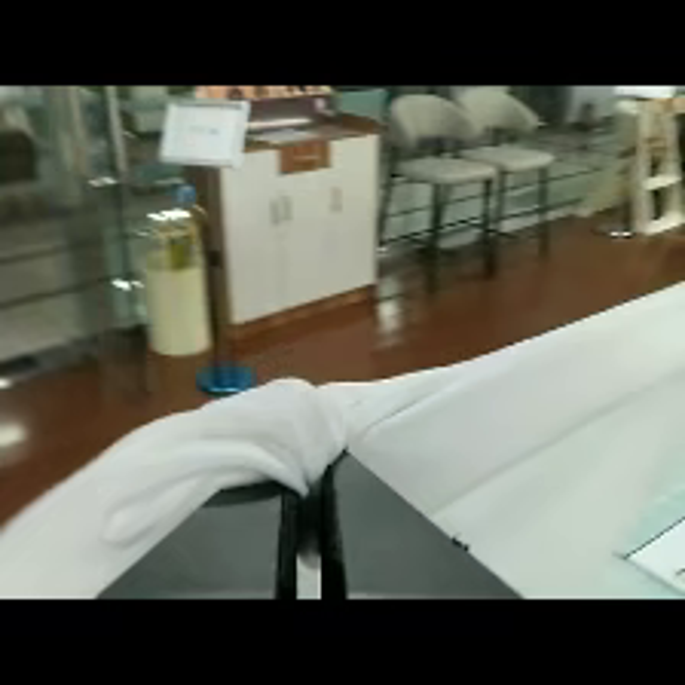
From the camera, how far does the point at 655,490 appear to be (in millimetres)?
1239

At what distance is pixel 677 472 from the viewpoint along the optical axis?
1.287 metres

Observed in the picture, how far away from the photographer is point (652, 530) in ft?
3.753

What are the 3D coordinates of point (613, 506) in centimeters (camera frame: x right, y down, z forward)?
(48.1, 24.8, 120.0)

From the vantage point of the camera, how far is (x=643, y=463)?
1313mm

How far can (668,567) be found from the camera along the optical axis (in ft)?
3.516

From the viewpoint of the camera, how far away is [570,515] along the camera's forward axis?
3.865 feet

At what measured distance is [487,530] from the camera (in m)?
1.142

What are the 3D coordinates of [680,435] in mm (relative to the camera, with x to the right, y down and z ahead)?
(688, 155, 1398)

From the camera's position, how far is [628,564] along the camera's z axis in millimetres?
1077

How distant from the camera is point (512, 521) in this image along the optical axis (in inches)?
45.75
